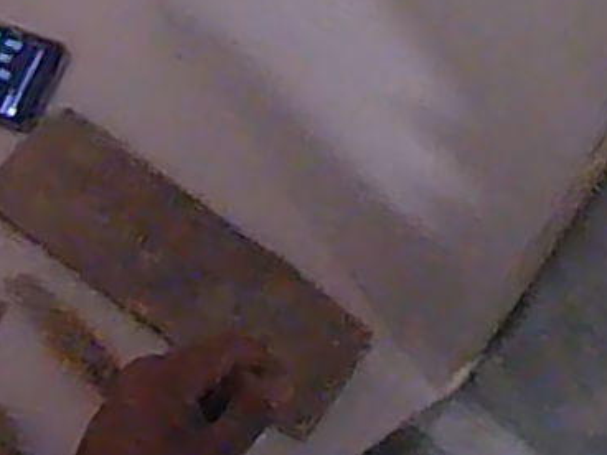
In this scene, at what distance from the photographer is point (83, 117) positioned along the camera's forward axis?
0.797 m

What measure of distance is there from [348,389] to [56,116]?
301mm

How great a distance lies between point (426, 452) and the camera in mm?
748

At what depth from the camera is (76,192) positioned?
2.573 feet

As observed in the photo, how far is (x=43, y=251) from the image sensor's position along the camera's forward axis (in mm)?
769

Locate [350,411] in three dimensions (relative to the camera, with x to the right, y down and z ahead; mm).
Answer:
(33, 127, 732)

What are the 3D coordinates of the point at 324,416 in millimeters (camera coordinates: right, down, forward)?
(14, 130, 733)

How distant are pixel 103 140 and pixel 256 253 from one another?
0.480ft

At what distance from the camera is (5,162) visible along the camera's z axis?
0.789 m

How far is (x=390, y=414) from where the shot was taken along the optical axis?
0.733m

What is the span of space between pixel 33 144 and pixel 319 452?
0.312m

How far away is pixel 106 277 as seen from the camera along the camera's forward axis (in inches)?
30.13

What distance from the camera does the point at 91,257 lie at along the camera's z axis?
771mm

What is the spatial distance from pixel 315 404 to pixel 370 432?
0.138 feet

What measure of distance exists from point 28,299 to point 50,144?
0.119m

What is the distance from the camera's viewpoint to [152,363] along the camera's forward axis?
0.577 m

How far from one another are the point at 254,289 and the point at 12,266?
175mm

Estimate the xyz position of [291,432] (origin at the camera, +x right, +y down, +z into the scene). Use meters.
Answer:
(-0.008, 0.142, 0.733)
